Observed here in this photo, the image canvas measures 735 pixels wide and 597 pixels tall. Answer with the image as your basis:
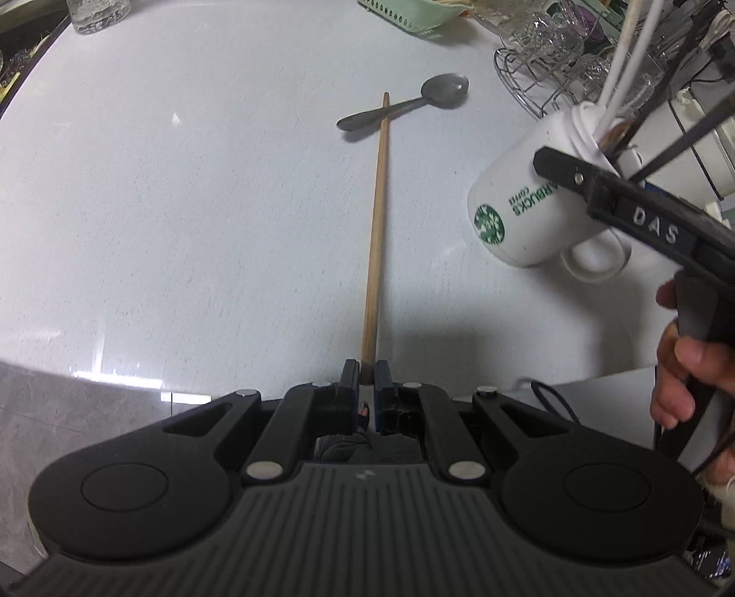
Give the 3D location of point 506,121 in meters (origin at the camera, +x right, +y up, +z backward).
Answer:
(0.153, 0.185, -0.324)

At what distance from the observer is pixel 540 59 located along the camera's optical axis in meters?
0.327

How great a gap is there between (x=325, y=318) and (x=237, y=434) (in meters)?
0.138

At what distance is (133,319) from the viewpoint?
174 mm

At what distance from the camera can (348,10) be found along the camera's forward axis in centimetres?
30.4

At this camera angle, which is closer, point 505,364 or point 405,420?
point 405,420

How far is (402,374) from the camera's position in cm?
21.7

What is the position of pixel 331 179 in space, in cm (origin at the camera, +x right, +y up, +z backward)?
(-2.5, 7.9, -23.8)

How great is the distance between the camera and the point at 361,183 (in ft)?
0.802

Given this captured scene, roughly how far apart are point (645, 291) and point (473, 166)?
0.296 meters

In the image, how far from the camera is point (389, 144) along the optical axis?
262mm

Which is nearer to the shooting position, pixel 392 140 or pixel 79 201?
pixel 79 201

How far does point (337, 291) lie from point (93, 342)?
0.164 m

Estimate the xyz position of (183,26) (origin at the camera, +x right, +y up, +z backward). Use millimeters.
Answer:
(-187, 268, -235)

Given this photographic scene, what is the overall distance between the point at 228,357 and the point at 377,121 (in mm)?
214

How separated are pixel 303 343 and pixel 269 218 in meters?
0.084

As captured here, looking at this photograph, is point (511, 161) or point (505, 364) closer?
point (511, 161)

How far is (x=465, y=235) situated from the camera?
0.261m

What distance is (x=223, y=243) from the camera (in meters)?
0.203

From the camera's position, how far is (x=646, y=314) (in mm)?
331

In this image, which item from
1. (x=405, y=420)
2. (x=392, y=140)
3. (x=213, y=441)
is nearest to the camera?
(x=213, y=441)

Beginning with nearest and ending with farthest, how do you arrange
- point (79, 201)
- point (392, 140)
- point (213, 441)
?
1. point (213, 441)
2. point (79, 201)
3. point (392, 140)

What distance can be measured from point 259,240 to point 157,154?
0.106m
